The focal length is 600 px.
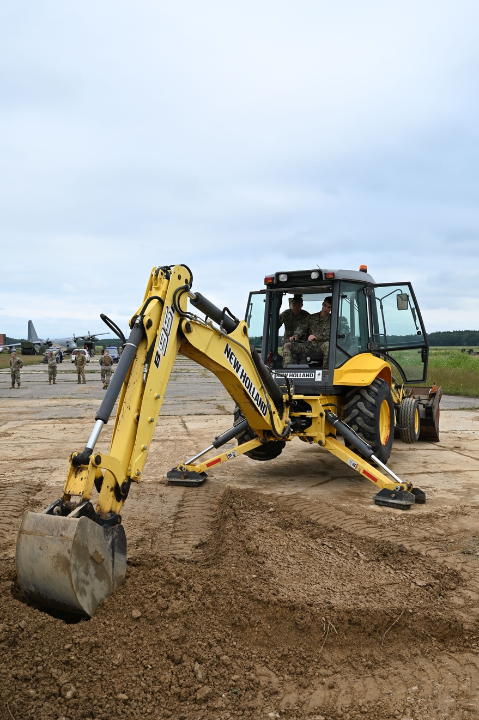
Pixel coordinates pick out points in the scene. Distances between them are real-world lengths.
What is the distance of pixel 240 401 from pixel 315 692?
10.00 feet

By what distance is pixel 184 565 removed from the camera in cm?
421

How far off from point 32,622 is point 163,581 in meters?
0.87

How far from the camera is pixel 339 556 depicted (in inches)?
184

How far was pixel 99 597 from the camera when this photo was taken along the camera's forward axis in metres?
3.43

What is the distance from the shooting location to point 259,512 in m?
5.85

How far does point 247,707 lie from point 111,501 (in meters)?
1.35

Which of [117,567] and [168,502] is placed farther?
[168,502]

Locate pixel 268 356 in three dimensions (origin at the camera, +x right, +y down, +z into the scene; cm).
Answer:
(36, -5, 747)

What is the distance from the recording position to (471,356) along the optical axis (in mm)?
56114

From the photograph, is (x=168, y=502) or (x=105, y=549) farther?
(x=168, y=502)

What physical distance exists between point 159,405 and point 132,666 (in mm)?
1636

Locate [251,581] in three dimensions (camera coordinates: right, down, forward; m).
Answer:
(0.08, 1.51, 4.10)

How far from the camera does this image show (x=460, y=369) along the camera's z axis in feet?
94.9

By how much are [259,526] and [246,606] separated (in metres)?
1.63

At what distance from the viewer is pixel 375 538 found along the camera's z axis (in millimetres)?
5127

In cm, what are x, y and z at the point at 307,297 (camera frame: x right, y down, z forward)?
(82, -75, 735)

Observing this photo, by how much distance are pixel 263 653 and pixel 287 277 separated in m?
4.64

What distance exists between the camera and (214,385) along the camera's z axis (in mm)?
25853

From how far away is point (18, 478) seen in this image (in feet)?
24.8

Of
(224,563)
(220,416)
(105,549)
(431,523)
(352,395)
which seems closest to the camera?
(105,549)

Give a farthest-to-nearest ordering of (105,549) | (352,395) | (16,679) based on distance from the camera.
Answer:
(352,395) > (105,549) > (16,679)

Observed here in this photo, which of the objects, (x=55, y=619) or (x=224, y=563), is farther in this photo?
(x=224, y=563)
